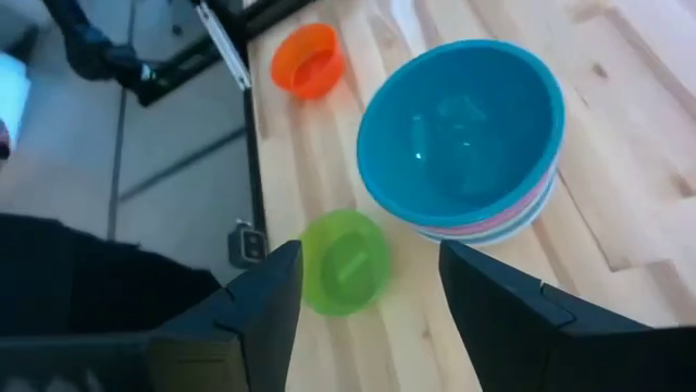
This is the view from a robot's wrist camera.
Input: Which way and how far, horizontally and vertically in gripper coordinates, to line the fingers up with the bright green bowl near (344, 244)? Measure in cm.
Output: left 1.3 centimeters and down 15.7 centimeters
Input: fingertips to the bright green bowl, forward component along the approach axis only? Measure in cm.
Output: approx. 29.7 centimeters
